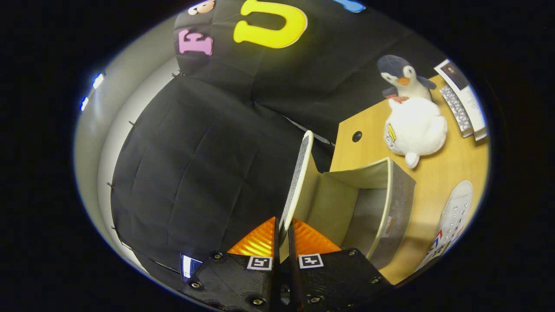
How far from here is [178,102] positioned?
774mm

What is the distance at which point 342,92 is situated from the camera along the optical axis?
0.574m

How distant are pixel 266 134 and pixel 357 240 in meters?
0.871

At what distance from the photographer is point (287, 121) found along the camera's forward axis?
1.022 meters

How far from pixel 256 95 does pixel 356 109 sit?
2.171 feet

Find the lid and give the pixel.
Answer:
[298,173]

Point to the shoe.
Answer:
(453, 221)

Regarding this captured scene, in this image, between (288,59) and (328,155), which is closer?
(288,59)

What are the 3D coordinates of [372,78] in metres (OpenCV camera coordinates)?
(0.372, -0.394, 0.395)

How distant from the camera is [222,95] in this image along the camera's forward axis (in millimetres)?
889

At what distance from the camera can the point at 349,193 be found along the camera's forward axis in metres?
0.351

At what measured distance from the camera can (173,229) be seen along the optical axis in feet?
2.090

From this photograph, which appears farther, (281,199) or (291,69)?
(281,199)

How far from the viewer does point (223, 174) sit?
0.831 meters

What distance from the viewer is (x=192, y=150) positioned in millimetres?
779

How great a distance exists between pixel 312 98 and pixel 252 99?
468 mm

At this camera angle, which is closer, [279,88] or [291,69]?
[291,69]

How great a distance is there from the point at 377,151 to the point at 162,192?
117.0 cm

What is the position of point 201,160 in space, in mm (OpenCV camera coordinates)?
(-502, -11, 791)
